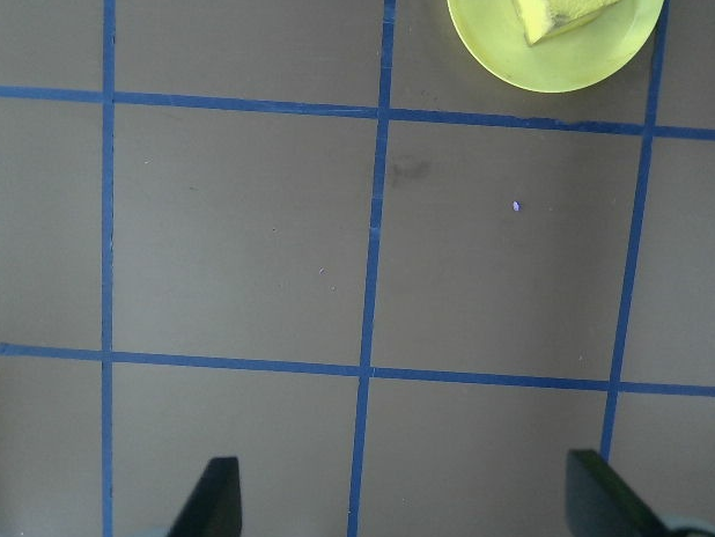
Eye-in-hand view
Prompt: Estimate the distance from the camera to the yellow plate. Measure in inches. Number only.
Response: 18.0

